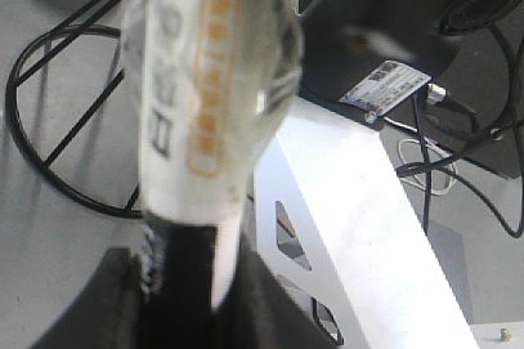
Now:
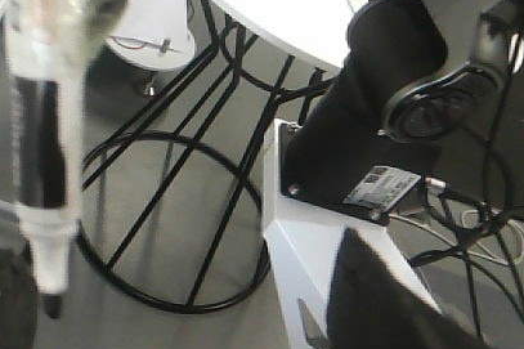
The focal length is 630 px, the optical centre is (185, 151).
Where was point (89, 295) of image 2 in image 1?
[23, 191]
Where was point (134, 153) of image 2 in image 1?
[80, 48]
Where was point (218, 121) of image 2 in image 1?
hidden
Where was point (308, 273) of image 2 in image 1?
[294, 174]
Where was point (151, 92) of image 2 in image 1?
out of view
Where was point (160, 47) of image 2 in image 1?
out of view
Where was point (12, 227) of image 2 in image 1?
out of view
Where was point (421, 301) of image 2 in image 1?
on the gripper
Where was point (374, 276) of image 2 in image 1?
on the gripper
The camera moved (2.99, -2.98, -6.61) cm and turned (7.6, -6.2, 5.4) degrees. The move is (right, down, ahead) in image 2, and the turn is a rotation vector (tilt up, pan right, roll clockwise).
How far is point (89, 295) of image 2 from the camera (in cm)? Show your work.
In image 1: (23, 191)
Lens distortion: small
Without the rotation = (23, 191) rotated by (-7.6, 6.2, -5.4) degrees = (100, 286)
Parallax in x = 100 − 89 = 11 px
Pixels from centre = 100 − 185 = -85 px
Depth = (focal length × move right − pixels from centre × move ahead) ÷ parallax = (630 × 2.99 − (-85) × (-6.61)) ÷ 11 = (1883.7 − 561.85) ÷ 11 = 1321.85 ÷ 11 = 120.2 cm
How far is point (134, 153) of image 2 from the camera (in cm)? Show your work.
In image 1: (80, 48)
Lens distortion: small
Without the rotation = (80, 48) rotated by (-7.6, 6.2, -5.4) degrees = (145, 140)
Parallax in y = 140 − 153 = -13 px
Pixels from centre = 140 − 151 = -11 px
Depth = (focal length × move down − pixels from centre × move ahead) ÷ parallax = (630 × (-2.98) − (-11) × (-6.61)) ÷ (-13) = (-1877.4 − 72.71) ÷ (-13) = -1950.11 ÷ (-13) = 150.0 cm
